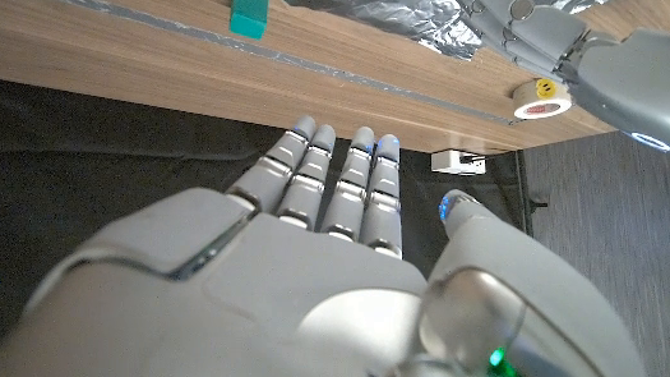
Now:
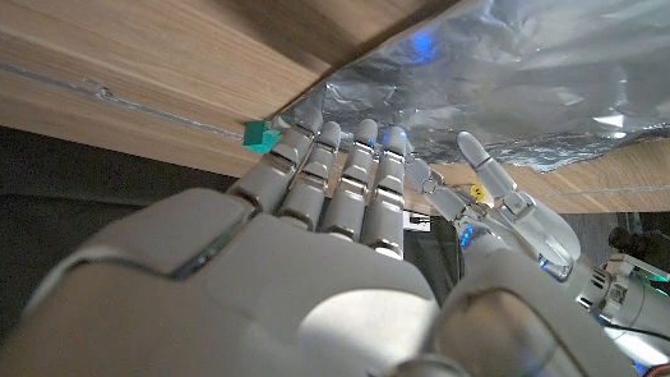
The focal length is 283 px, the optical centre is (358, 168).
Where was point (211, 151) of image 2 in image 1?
[218, 80]
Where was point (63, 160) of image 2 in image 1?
[86, 114]
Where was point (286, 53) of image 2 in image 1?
out of view
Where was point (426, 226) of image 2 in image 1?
[481, 166]
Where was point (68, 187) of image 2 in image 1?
[95, 140]
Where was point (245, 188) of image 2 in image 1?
on the gripper
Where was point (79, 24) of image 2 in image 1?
out of view
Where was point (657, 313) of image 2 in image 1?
out of view
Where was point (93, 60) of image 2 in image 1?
out of view
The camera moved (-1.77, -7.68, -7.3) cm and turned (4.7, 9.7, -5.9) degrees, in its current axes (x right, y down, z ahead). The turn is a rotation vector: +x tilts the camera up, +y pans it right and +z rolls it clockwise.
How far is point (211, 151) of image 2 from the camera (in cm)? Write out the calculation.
In image 1: (218, 80)
Lens distortion: small, but non-square pixels can throw off triangulation
Depth ≈ 42.6 cm
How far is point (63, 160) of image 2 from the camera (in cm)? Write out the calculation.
In image 1: (86, 114)
Lens distortion: small
Without the rotation = (86, 114) rotated by (-4.7, -9.7, 5.9) degrees = (-10, 94)
Parallax in x = -10 - 63 = -73 px
Pixels from centre = -10 - 358 = -368 px
Depth = (focal length × move right - pixels from centre × move ahead) / parallax = (283 × (-1.77) - (-368) × (-7.3)) / (-73) = (-500.91 - 2686.4) / (-73) = -3187.31 / (-73) = 43.7 cm
